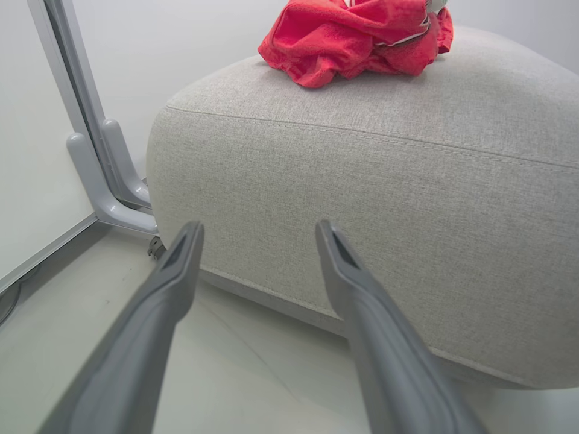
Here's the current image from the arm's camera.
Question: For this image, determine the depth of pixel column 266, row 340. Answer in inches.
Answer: 18.2in.

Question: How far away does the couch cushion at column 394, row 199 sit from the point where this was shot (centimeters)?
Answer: 25.5cm.

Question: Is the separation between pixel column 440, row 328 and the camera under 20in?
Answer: Yes.

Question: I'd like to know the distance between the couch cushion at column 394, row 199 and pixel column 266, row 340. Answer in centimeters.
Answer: 31.9cm.

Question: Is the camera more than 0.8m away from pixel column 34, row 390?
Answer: No.

